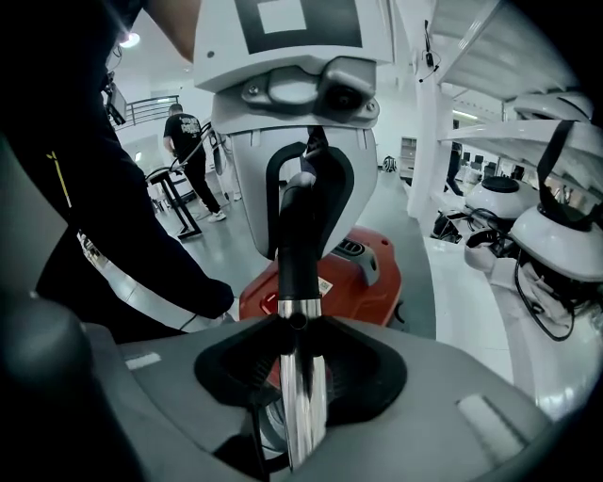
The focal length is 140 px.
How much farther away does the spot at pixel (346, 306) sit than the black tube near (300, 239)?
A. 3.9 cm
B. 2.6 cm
A
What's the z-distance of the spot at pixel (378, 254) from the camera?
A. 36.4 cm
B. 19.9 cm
B
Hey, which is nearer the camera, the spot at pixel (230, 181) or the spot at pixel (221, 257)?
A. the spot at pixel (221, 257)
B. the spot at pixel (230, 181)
A
